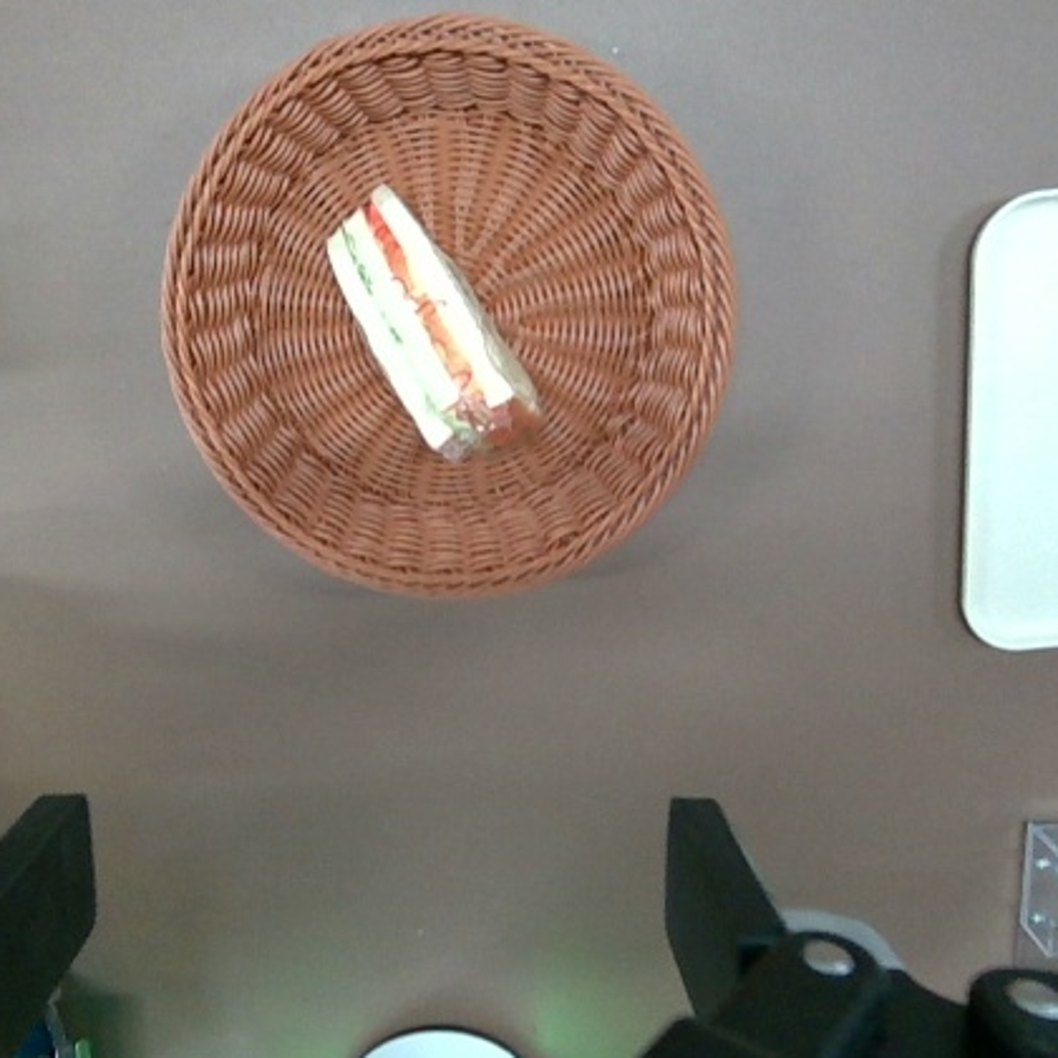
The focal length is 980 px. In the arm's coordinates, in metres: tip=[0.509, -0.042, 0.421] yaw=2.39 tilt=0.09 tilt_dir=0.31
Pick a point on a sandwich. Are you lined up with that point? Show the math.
Sandwich: at (429, 323)
Where the gripper would land: (456, 462)
Offset right in the picture: about -0.013 m
Offset up in the picture: about 0.061 m
Picture right, in the arm's axes = (cos(yaw), sin(yaw)) = (cos(2.39), sin(2.39)) = (-0.731, 0.683)
Picture up, in the arm's axes = (-sin(yaw), cos(yaw)) = (-0.683, -0.731)
Move = offset right * picture right + offset up * picture up = -0.013 * (-0.731, 0.683) + 0.061 * (-0.683, -0.731) = (-0.032, -0.053) m
Target = tip + move = (0.509, -0.042) + (-0.032, -0.053) = (0.477, -0.095) m
Distance to move = sqrt((-0.032)^2 + (-0.053)^2) = 0.062 m
Lined up (within 0.02 m)? 0.062 >= 0.02, so no
